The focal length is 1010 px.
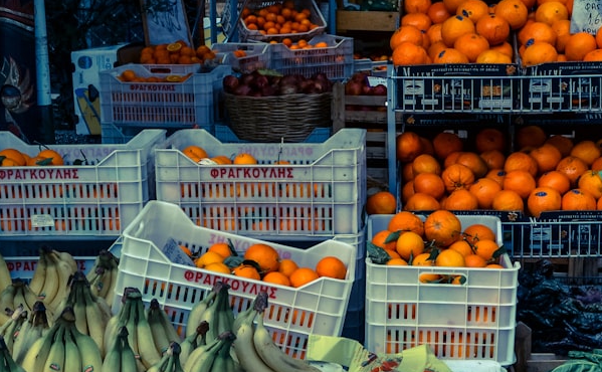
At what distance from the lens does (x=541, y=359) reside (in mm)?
4148

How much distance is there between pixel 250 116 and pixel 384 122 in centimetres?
90

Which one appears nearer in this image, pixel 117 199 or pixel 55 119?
pixel 117 199

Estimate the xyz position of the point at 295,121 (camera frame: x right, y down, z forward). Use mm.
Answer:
(-31, -406, 6338)

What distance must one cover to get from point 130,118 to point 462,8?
8.97 feet

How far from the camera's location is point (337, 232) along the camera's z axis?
4.60m

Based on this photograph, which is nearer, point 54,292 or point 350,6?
point 54,292

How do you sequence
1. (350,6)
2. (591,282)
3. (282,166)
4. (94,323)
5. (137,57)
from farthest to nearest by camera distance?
(350,6), (137,57), (591,282), (282,166), (94,323)

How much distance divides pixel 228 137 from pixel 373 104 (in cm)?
130

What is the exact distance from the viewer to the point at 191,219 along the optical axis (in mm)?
4607

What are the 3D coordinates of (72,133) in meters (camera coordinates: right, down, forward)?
(-2.45, -0.56, 10.89)

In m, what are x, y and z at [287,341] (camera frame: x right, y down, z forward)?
(-0.05, 0.61, 3.98)

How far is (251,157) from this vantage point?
483 centimetres

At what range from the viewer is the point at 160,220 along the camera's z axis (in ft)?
14.6

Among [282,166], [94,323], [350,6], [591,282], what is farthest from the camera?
[350,6]

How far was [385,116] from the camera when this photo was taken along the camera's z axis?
238 inches

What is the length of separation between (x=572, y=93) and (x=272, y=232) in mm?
1561

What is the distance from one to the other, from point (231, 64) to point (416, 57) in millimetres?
3119

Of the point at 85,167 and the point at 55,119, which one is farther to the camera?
the point at 55,119

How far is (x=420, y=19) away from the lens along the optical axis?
5.33 metres

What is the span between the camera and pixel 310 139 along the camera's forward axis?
6506 mm

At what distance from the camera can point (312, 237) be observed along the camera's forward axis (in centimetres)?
460

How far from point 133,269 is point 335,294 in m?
0.81
